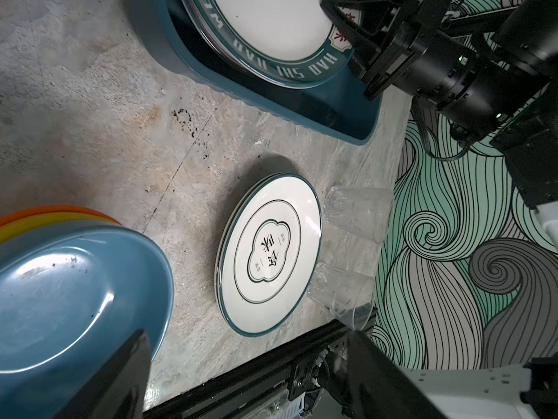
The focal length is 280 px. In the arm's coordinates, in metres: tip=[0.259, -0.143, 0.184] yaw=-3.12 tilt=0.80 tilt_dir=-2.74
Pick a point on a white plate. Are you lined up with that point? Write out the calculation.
White plate: pixel (269, 255)
Where the gripper would land, going straight down: (133, 255)
Offset right in the image ≈ 0.208 m
Offset up in the image ≈ -0.092 m
Image right, in the arm's axes = (cos(yaw), sin(yaw)) = (cos(-3.12), sin(-3.12)) = (-1.000, -0.022)
Image up, in the arm's axes = (-sin(yaw), cos(yaw)) = (0.022, -1.000)
Move = offset right × image right + offset up × image up = 0.208 × (-1.000, -0.022) + (-0.092) × (0.022, -1.000) = (-0.210, 0.087) m
Goal = tip + move = (0.259, -0.143) + (-0.210, 0.087) = (0.049, -0.056) m
Distance to move = √((-0.210)² + 0.087²) = 0.227 m
Lined up (within 0.02 m)? 0.227 ≥ 0.02, so no
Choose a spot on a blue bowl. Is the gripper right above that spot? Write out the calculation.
Blue bowl: pixel (30, 306)
Where the gripper would land, going straight down: (133, 255)
Offset right in the image ≈ -0.047 m
Offset up in the image ≈ -0.022 m
Image right, in the arm's axes = (cos(yaw), sin(yaw)) = (cos(-3.12), sin(-3.12)) = (-1.000, -0.022)
Image up, in the arm's axes = (-sin(yaw), cos(yaw)) = (0.022, -1.000)
Move = offset right × image right + offset up × image up = -0.047 × (-1.000, -0.022) + (-0.022) × (0.022, -1.000) = (0.047, 0.023) m
Goal = tip + move = (0.259, -0.143) + (0.047, 0.023) = (0.306, -0.120) m
Distance to move = √(0.047² + 0.023²) = 0.052 m
Lined up (within 0.02 m)? 0.052 ≥ 0.02, so no
